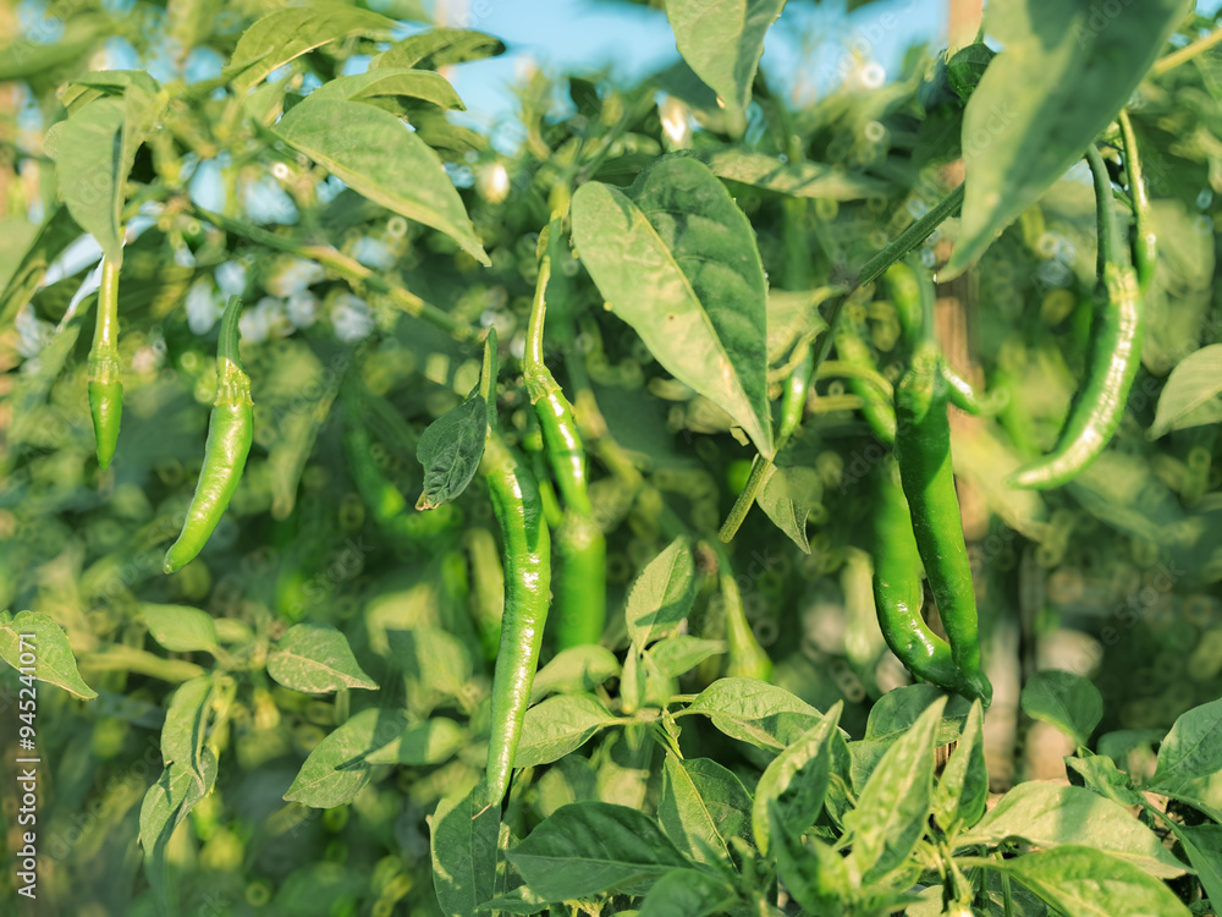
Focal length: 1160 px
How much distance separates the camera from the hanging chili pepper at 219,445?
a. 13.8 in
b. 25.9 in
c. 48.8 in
a.

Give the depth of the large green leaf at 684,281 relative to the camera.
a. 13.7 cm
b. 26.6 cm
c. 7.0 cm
b.

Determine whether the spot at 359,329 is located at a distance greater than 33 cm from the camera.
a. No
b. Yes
b.

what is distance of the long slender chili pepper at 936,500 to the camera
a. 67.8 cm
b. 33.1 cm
b.

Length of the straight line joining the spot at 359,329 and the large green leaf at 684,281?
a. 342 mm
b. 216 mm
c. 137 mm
b.

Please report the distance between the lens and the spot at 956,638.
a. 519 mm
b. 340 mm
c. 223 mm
b.

